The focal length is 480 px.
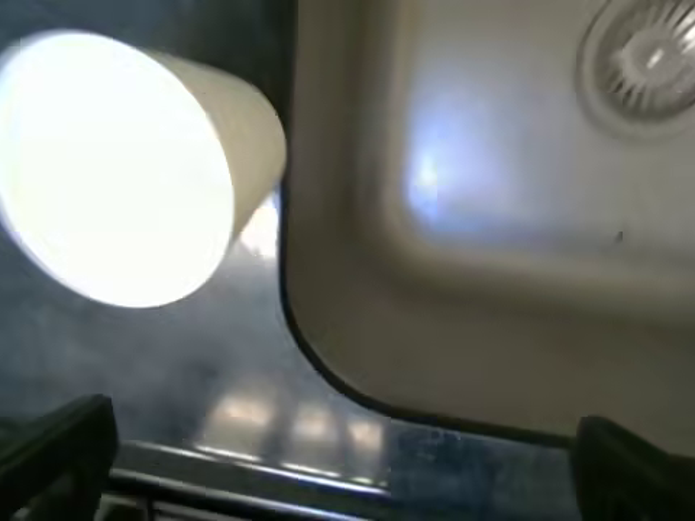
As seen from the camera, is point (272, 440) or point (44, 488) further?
point (272, 440)

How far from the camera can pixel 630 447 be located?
0.080 m

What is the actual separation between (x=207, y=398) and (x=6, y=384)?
13.0cm

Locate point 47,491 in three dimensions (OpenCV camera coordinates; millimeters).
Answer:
(-49, 37, 75)

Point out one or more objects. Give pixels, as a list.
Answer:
- cup (113, 165)

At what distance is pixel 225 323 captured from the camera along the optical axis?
0.245 metres

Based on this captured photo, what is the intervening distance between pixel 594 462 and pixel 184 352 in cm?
21.5

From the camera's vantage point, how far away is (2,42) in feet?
0.697

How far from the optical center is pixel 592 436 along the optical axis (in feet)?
0.296

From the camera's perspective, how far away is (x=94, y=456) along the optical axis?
3.48 inches

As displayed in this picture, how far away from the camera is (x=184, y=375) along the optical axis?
0.857ft

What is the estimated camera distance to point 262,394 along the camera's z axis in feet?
0.845

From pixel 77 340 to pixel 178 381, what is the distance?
0.204 ft

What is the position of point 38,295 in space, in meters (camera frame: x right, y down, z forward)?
(-0.170, 0.020, 0.258)

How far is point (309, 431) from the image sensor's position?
26.2 cm

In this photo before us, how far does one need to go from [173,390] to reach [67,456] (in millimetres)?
196

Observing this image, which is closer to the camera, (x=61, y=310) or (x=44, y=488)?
(x=44, y=488)
